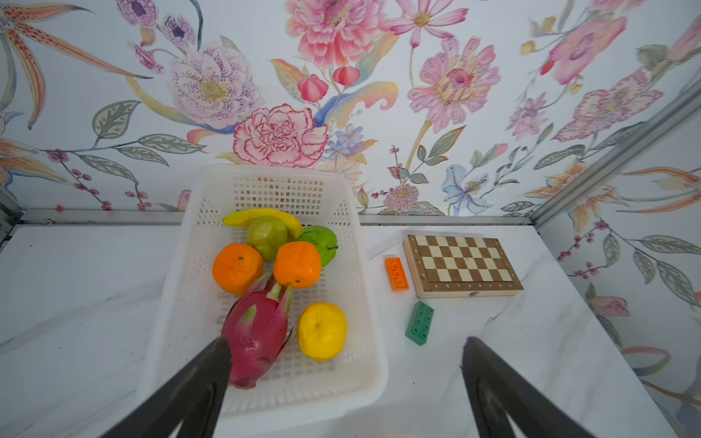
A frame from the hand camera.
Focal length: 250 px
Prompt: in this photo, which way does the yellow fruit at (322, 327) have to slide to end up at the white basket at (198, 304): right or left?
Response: left

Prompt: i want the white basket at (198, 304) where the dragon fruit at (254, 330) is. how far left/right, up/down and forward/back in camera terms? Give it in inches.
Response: 3.8 inches right, then 0.6 inches down, then 1.7 inches back

